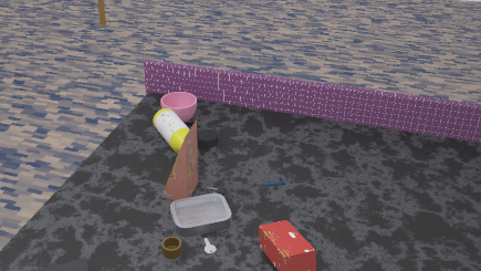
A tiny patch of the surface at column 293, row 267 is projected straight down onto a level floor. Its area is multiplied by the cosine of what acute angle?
around 74 degrees
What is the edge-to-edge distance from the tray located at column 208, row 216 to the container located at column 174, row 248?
around 2.6 cm
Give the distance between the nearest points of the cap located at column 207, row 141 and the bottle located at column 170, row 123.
around 1.5 cm
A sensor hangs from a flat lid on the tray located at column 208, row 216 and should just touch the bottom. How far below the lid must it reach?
around 1.6 cm
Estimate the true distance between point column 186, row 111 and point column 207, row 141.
around 13.9 cm
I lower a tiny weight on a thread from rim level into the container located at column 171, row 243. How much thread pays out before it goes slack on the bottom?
around 2.1 cm
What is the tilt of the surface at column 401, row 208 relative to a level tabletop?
around 0 degrees
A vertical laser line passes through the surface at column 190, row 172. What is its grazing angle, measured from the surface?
around 0 degrees
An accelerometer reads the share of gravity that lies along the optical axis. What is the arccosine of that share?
around 58 degrees
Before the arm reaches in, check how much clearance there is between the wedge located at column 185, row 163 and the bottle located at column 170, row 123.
around 5.5 cm
